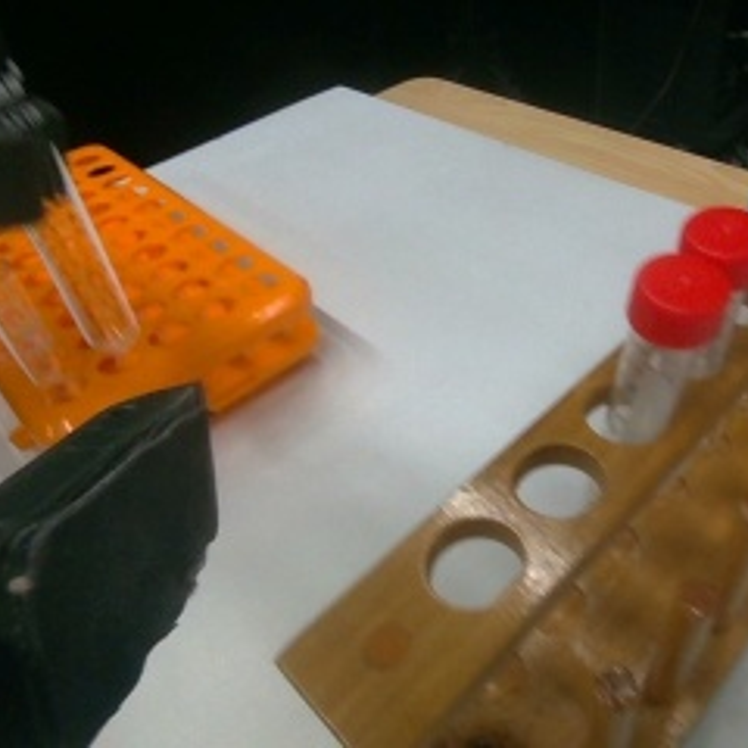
How much distance lies between the red cap at <684, 288> and the orange rack at <216, 297>, point to point? No need to be exact. That's roughly 22 centimetres.
How wide is the red cap at <684, 288>, for grasping purposes? No need to be exact. Something like 2 centimetres.
When you look at this picture and think about how far things are from the camera, which would you say is nearer, the orange rack at <216, 297> or the red cap at <684, 288>? Should be the red cap.
